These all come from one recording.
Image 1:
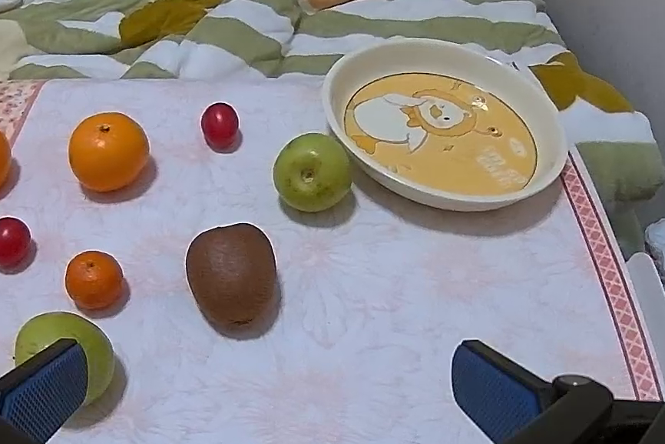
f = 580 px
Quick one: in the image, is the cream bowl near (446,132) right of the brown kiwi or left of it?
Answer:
right
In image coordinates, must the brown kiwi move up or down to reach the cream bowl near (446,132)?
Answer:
up
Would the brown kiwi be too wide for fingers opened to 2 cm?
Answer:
yes
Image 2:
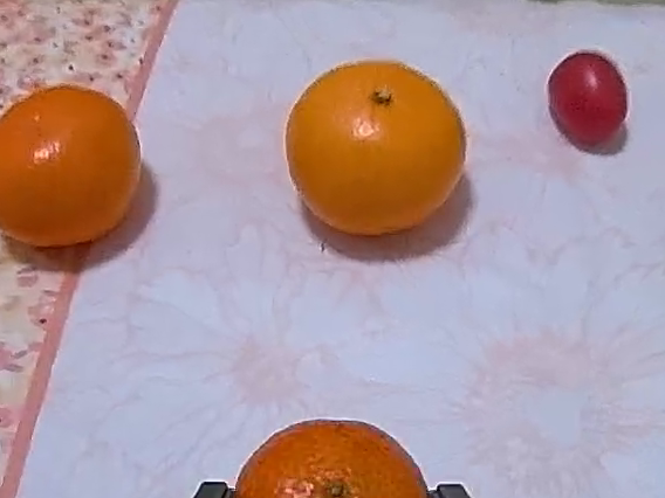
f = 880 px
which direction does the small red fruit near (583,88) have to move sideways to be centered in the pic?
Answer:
left
